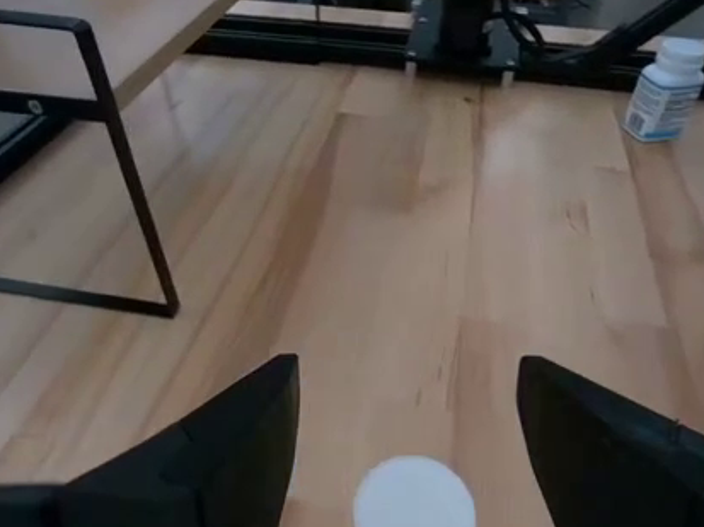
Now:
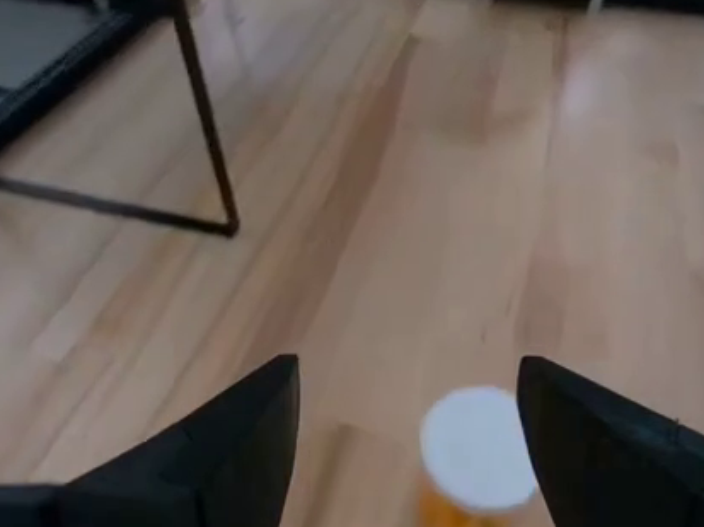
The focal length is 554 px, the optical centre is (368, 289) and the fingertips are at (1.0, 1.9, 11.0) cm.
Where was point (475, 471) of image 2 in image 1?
out of view
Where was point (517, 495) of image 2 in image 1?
out of view
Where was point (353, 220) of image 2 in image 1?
[290, 295]
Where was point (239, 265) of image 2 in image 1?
[180, 345]
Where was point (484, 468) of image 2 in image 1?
out of view
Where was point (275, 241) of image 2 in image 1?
[215, 319]
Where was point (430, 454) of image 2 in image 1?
[363, 525]
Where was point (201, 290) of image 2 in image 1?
[143, 372]
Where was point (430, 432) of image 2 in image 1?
[363, 502]
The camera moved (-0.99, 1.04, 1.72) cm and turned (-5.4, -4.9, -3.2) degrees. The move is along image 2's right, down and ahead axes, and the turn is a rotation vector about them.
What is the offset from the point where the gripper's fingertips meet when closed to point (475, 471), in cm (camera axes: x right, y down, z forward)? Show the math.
Same point in image 1: out of view, so can't triangulate
Estimated depth ≈ 18.4 cm
Right of the camera = (x - centre x) · depth / focal length = (475 - 368) · 18.4 / 554 = 3.6 cm
Down from the camera = (y - centre y) · depth / focal length = (471 - 289) · 18.4 / 554 = 6.0 cm
Offset = (right, down, depth) - fingertips = (3.6, 6.0, 18.4) - (1.0, 1.9, 11.0) = (2.6, 4.1, 7.4) cm
Between the fingers? no
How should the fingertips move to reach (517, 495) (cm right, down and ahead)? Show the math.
Same point in image 1: out of view, so can't triangulate
Estimated depth ≈ 17.8 cm
Right of the camera = (x - centre x) · depth / focal length = (517 - 368) · 17.8 / 554 = 4.8 cm
Down from the camera = (y - centre y) · depth / focal length = (495 - 289) · 17.8 / 554 = 6.6 cm
Offset = (right, down, depth) - fingertips = (4.8, 6.6, 17.8) - (1.0, 1.9, 11.0) = (3.8, 4.7, 6.8) cm
Between the fingers? no
